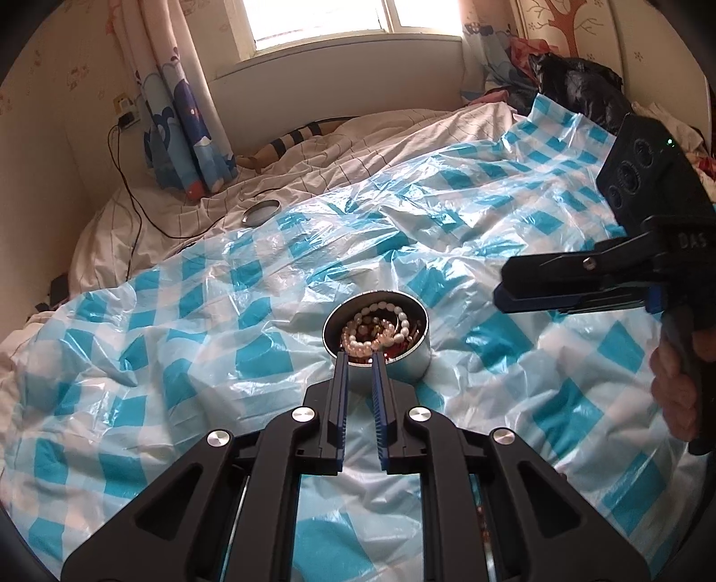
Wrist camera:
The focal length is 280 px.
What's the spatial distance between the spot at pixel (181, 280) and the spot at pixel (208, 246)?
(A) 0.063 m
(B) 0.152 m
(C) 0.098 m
(C)
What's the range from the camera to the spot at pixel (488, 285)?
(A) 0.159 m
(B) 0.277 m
(B)
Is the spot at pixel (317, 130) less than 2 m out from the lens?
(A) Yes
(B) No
(A)
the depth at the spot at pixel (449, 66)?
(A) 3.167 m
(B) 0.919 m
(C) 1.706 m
(B)
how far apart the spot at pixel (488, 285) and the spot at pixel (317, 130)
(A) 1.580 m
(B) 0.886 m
(B)
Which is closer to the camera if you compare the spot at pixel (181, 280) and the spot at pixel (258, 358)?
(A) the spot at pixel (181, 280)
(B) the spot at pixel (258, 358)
(B)
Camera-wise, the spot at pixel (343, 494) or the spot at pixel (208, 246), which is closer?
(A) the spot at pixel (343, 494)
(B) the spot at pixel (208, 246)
(A)
